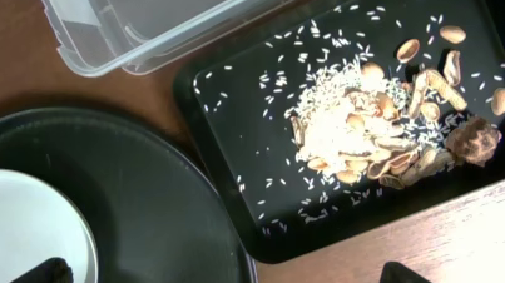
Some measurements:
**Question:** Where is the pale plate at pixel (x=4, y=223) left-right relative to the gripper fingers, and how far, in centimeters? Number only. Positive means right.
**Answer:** -22.4

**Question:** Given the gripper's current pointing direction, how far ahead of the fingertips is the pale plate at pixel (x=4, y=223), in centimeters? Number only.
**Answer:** 26.4

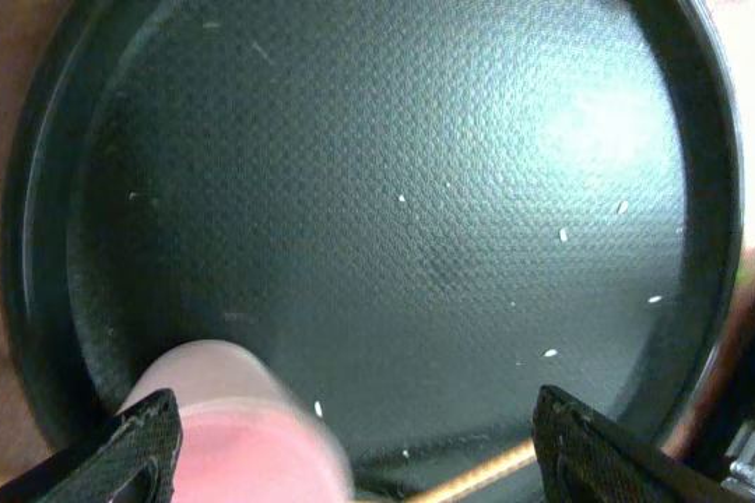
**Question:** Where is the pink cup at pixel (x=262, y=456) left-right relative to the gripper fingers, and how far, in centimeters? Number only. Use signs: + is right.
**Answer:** -2.8

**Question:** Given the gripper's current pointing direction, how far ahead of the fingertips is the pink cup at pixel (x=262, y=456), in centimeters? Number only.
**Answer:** 2.1

